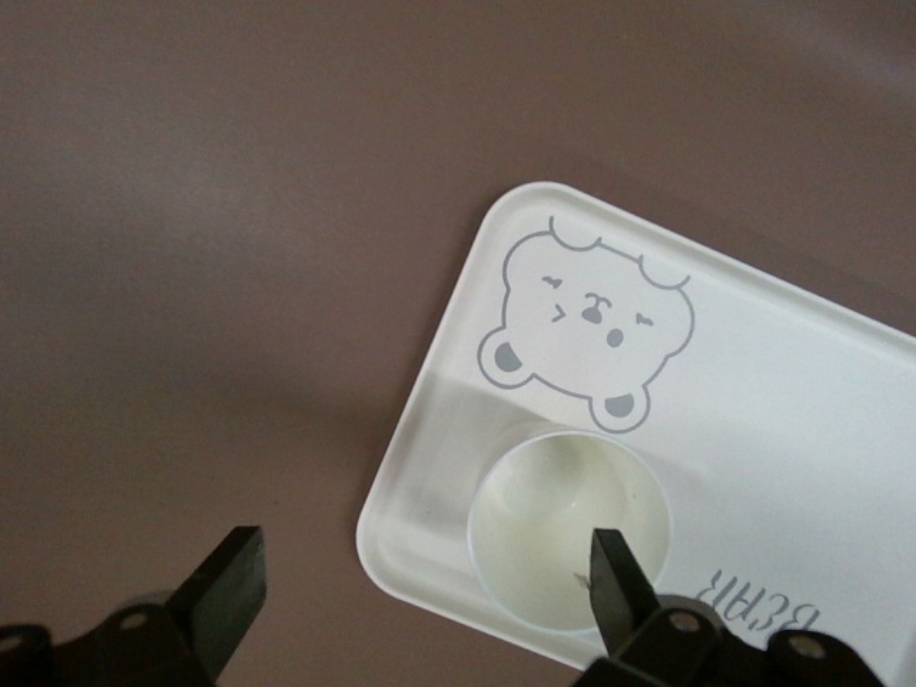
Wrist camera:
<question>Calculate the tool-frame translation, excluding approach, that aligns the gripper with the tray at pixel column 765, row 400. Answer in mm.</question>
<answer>168 mm to the right / 25 mm up</answer>
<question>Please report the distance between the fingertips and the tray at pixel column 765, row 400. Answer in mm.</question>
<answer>211 mm</answer>
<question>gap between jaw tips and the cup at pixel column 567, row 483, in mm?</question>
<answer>138 mm</answer>
